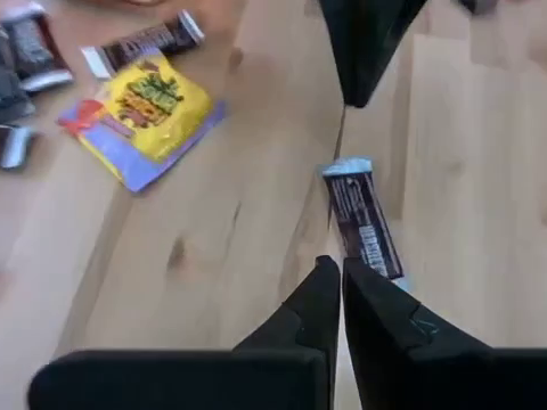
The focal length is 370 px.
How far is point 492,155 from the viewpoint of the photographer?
23.4 cm

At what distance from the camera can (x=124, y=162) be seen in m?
0.233

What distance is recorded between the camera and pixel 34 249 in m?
0.221

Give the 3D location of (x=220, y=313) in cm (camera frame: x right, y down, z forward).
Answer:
(-2.8, 5.9, 20.4)

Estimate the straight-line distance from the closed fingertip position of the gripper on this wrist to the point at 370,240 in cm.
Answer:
11.2

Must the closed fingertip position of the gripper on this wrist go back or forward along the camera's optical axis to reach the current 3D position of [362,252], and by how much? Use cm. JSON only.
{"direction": "forward", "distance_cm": 10.3}

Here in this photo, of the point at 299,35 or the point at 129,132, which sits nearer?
the point at 129,132

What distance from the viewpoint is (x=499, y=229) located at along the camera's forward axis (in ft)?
0.706

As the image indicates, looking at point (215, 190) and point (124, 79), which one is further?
point (124, 79)

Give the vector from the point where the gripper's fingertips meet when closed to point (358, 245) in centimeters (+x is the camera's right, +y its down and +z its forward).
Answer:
(3.0, 0.4, 10.5)

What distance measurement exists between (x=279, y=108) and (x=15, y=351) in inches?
8.01

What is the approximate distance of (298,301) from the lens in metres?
0.076

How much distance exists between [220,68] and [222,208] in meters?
0.107

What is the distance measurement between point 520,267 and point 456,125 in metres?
0.101

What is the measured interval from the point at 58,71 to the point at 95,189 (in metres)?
0.093

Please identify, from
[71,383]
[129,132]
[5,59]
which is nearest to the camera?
[71,383]

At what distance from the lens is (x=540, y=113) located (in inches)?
9.66

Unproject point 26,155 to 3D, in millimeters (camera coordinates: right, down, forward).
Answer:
(-153, -31, 243)

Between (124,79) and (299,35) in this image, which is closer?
(124,79)

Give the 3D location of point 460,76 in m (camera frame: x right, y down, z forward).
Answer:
(0.138, -0.094, 0.259)

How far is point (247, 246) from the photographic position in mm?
217

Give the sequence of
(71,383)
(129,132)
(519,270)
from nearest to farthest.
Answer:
1. (71,383)
2. (519,270)
3. (129,132)

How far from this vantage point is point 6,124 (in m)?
0.248

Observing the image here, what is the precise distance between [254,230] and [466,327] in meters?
0.132

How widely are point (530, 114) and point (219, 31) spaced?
23.4cm

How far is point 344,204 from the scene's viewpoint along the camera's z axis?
22.1 centimetres

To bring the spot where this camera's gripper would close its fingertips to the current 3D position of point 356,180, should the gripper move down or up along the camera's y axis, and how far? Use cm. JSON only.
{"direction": "up", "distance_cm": 3.5}
